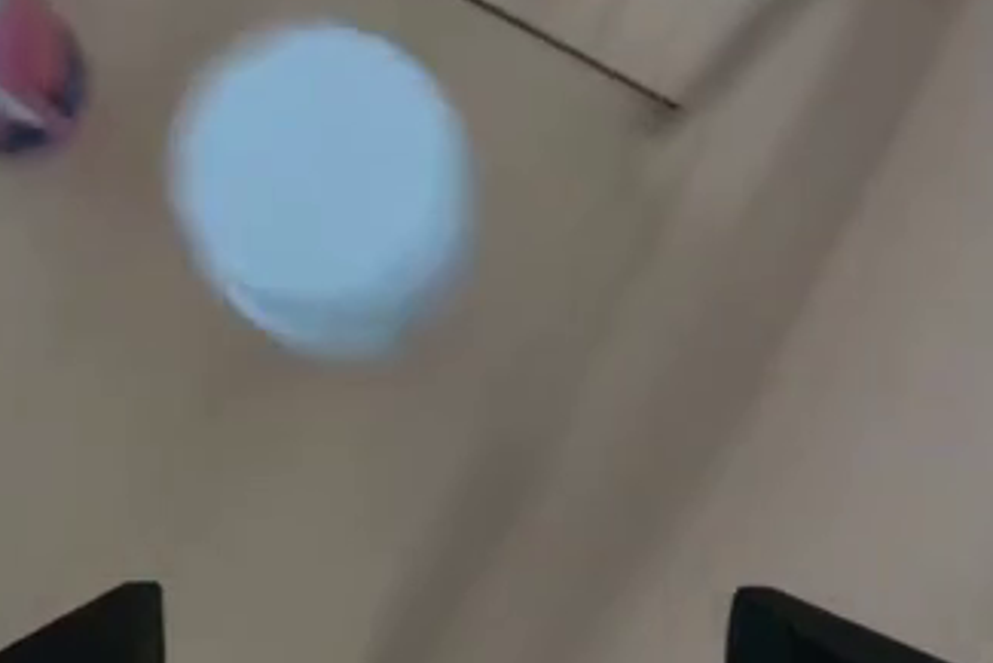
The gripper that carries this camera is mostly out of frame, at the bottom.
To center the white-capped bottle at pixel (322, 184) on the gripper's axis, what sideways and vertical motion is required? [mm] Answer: left: 18 millimeters; up: 45 millimeters
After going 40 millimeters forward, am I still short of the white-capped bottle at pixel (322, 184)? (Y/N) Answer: Y
